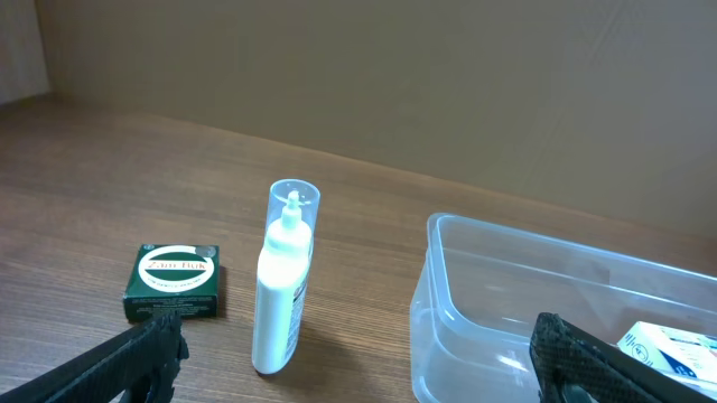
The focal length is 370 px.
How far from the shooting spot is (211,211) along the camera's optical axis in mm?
409

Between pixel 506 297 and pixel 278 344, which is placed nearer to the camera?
pixel 278 344

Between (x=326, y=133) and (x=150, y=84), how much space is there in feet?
0.951

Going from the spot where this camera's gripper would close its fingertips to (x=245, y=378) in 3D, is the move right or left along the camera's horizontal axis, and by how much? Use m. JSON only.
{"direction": "left", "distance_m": 0.078}

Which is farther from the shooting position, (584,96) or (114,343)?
(584,96)

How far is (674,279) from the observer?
31.1cm

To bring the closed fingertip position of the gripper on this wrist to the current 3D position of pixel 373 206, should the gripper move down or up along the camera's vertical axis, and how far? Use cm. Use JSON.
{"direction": "up", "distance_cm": 2.9}

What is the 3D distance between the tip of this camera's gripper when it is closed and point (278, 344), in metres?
0.163

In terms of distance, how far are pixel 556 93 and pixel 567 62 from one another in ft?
0.147

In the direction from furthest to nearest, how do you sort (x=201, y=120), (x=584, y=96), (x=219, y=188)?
(x=201, y=120) > (x=584, y=96) > (x=219, y=188)

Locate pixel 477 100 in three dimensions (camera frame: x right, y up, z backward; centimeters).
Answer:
(18.0, 15.6, -55.0)

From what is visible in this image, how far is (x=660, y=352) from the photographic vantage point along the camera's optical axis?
0.938 ft

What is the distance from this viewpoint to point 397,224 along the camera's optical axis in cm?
46.7

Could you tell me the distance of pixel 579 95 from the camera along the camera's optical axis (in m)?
0.535

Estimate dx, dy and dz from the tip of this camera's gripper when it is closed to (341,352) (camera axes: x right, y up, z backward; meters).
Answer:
(-0.013, -0.084, -0.191)

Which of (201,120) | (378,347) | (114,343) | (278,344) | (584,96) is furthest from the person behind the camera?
(201,120)

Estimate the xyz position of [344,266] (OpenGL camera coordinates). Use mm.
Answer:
(-15, -66, -374)

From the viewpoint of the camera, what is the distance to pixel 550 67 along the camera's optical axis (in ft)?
1.704

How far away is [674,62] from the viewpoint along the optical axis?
50.4 cm

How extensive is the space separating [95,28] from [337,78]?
1.212 feet

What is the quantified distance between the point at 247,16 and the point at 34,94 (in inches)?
14.80

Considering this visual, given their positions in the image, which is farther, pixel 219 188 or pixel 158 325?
pixel 219 188

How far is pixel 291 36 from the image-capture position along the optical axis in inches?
20.63

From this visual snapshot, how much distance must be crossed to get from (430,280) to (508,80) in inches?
16.09

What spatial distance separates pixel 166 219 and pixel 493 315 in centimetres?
34.8

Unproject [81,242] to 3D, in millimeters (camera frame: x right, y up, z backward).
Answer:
(-254, -36, -329)

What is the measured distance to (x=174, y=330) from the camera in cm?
9.2
